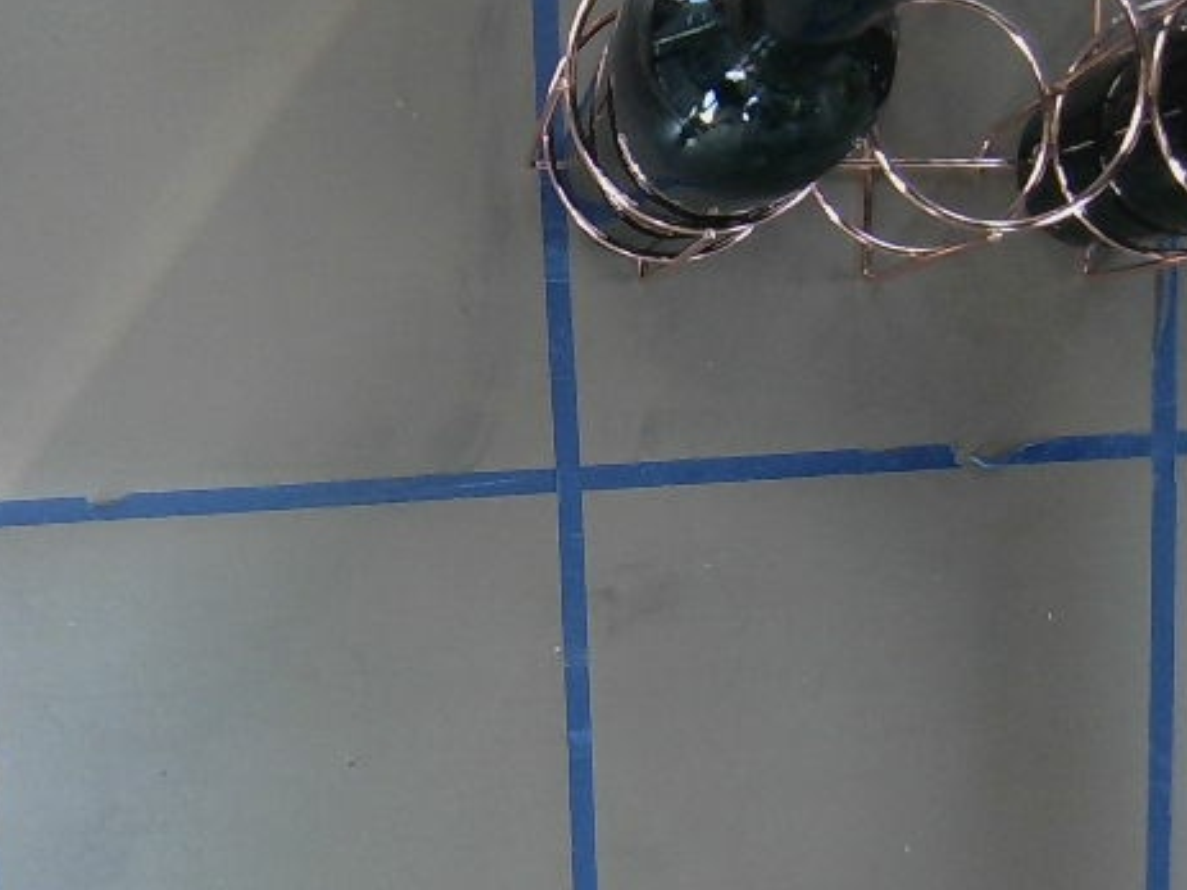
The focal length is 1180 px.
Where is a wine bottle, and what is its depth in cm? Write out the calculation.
Location: (749, 73)
Endpoints: (611, 94), (885, 94)
Size in the image = 885 - 611 = 274 px
Physical size ≈ 6.8 cm
Depth = focal length * physical size / size in the image = 1180 * 6.8 / 274 = 29.3 cm
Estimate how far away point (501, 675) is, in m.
0.476
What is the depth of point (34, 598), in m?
0.469
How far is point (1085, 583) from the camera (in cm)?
47.5
